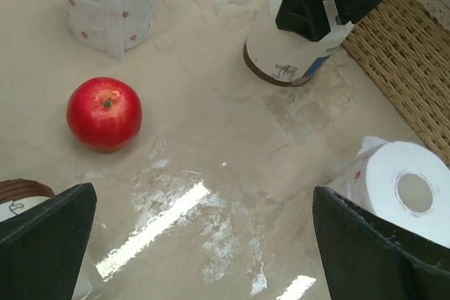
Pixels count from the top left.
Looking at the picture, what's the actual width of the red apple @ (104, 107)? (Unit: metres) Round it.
That'd be about 0.07m.
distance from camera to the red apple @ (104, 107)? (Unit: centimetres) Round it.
37cm from the camera.
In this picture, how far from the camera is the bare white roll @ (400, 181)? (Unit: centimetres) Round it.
Roughly 36cm from the viewpoint.
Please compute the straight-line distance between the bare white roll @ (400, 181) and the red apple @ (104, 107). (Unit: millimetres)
About 298mm apart.
